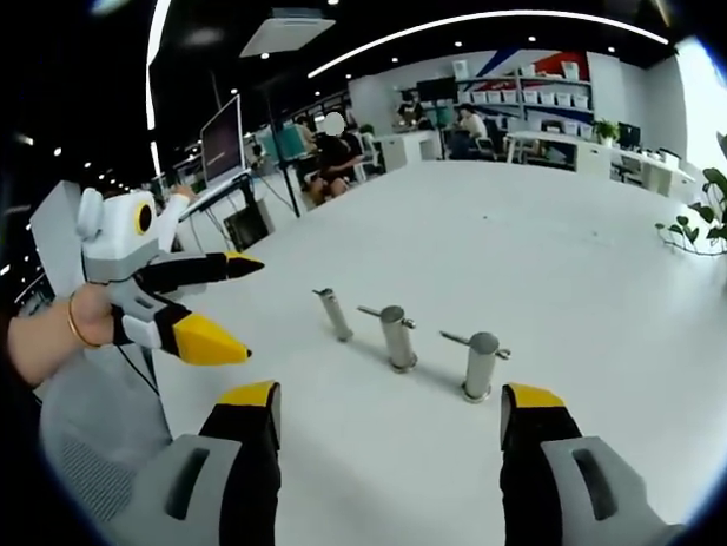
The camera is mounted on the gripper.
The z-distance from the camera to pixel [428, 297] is 29 cm.
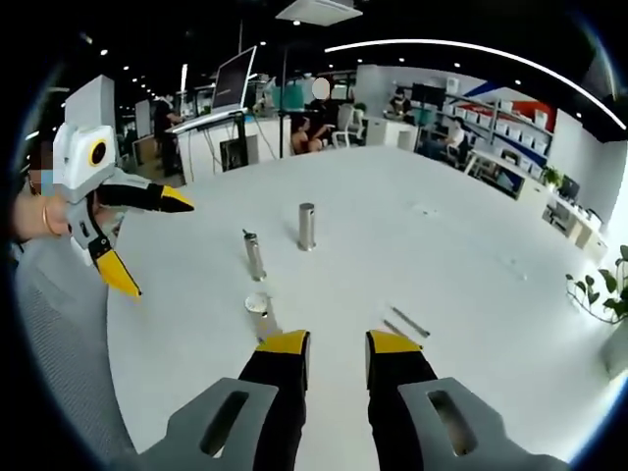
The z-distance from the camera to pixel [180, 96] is 273 cm.
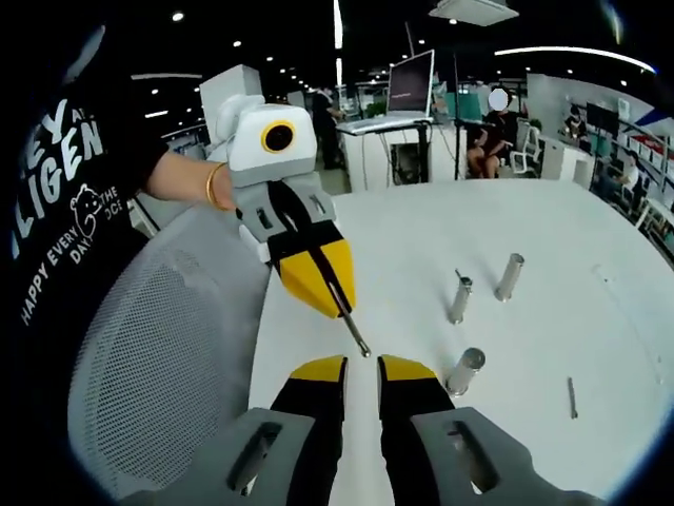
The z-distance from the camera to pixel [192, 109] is 286 cm.
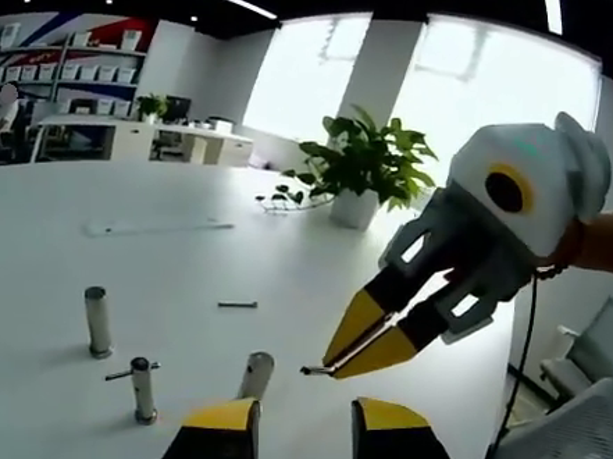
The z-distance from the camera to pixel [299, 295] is 42 cm.
